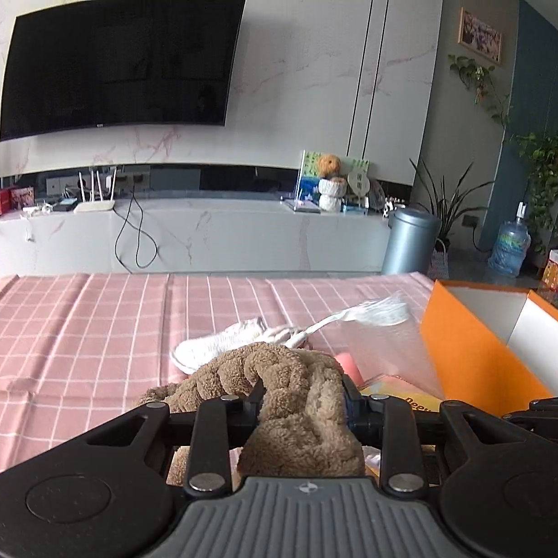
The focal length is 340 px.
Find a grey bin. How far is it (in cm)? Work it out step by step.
Pixel: (415, 230)
Edges: (388, 240), (434, 247)
Span in pixels = sqrt((434 - 388)^2 + (247 - 240)^2) = 47 px
Real span: about 23.3 cm
Distance from the camera = focal length * real span / span in pixels = 340 * 23.3 / 47 = 168.6 cm
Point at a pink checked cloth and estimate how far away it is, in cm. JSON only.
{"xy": [45, 359], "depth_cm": 34.6}
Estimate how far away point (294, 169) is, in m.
1.689
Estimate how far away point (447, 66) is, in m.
1.626
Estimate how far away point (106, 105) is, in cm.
113.0
